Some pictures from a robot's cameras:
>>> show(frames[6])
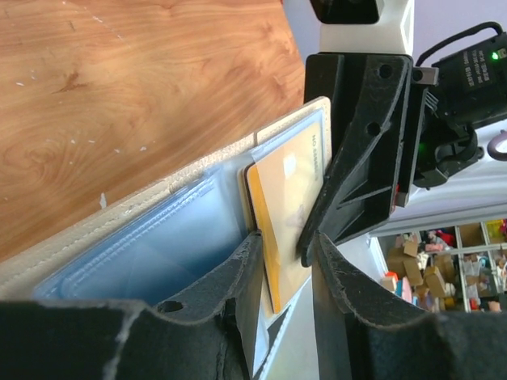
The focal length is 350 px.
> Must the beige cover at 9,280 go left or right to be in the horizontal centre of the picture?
right
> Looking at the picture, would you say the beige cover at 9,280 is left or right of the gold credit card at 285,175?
left
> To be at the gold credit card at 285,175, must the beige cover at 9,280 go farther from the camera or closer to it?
farther
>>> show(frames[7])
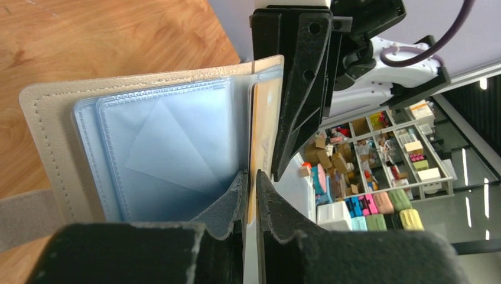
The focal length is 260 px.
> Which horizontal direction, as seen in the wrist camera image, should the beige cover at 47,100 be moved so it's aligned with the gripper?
right
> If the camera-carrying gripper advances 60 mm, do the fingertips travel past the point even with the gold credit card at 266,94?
yes
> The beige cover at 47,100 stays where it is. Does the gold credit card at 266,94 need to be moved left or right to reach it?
left
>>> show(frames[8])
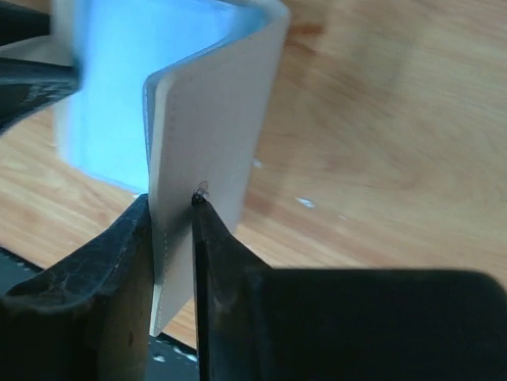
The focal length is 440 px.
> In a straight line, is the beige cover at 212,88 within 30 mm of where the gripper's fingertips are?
no
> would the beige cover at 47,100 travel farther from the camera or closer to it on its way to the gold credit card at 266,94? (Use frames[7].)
farther
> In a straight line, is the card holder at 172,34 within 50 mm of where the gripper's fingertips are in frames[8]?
no
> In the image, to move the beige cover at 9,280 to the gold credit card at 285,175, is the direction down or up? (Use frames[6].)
up
